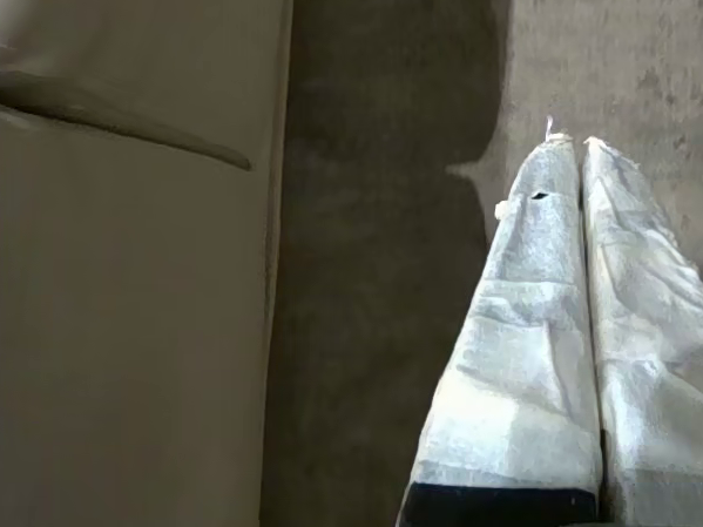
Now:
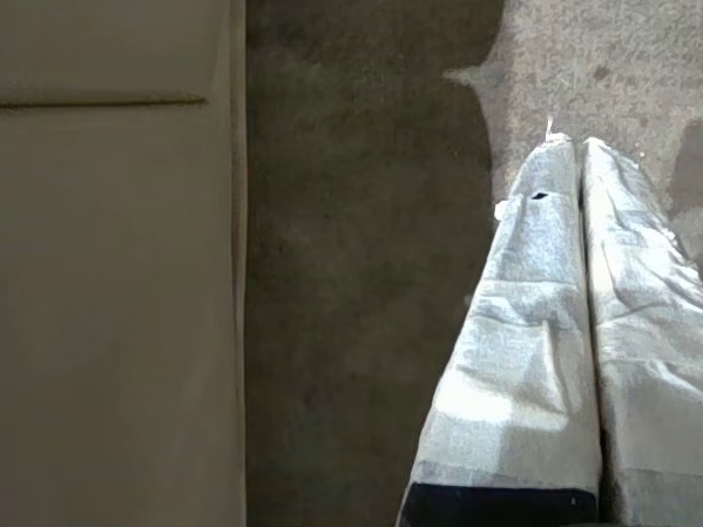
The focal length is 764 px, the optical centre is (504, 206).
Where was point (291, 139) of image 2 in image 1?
[308, 224]
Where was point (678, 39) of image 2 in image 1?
[649, 139]
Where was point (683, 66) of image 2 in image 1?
[654, 161]
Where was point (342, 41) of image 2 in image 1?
[357, 140]
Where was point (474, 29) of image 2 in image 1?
[473, 130]
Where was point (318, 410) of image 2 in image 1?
[320, 482]
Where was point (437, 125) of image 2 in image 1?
[438, 212]
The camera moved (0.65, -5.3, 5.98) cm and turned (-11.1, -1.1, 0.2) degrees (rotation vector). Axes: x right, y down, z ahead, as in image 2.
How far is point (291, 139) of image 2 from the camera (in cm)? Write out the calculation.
In image 1: (308, 224)
Lens distortion: small
Corrected for the turn = (308, 224) rotated by (11.1, 1.1, -0.2) degrees = (321, 76)
Parallax in y = 76 − 139 = -63 px
Pixels from centre = 76 − 206 = -130 px
Depth = (focal length × move down − pixels from centre × move ahead) / parallax = (764 × (-5.3) − (-130) × 5.98) / (-63) = (-4049.2 − (-777.4)) / (-63) = -3271.8 / (-63) = 51.9 cm
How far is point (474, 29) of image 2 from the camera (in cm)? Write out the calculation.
In image 1: (473, 130)
Lens distortion: small
Corrected for the turn = (473, 130) rotated by (11.1, 1.1, -0.2) degrees = (486, -24)
Parallax in y = -24 − 29 = -53 px
Pixels from centre = -24 − 206 = -230 px
Depth = (focal length × move down − pixels from centre × move ahead) / parallax = (764 × (-5.3) − (-230) × 5.98) / (-53) = (-4049.2 − (-1375.4)) / (-53) = -2673.8 / (-53) = 50.4 cm
